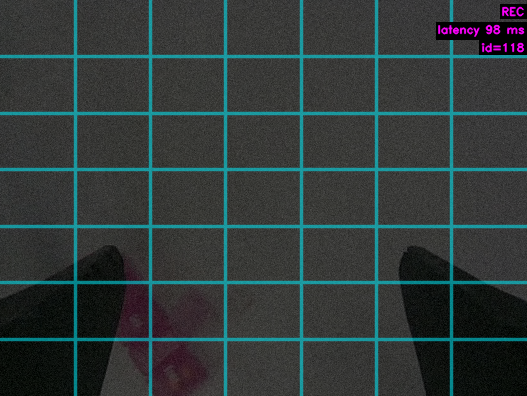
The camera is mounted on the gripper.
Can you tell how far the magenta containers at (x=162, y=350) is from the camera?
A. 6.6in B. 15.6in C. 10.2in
B
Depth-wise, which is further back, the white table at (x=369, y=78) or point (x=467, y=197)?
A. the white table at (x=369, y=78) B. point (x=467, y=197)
A
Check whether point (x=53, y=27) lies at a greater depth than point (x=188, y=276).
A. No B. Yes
B
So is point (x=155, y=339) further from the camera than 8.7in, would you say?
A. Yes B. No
A
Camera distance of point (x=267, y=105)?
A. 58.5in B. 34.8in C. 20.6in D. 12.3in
C
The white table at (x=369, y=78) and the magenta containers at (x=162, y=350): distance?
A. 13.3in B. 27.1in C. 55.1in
A
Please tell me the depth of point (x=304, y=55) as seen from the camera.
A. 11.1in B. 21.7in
B
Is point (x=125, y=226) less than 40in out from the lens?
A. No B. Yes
B
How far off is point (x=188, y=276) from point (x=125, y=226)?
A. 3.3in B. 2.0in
A
